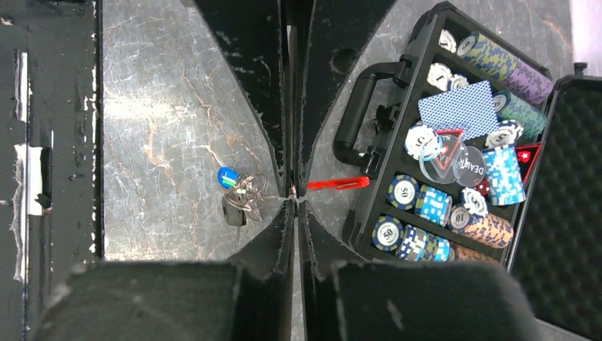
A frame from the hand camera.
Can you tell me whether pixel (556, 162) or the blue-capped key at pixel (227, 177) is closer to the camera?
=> blue-capped key at pixel (227, 177)
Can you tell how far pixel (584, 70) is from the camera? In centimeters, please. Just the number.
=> 51.5
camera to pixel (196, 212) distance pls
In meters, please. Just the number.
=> 0.348
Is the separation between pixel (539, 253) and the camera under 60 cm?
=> yes
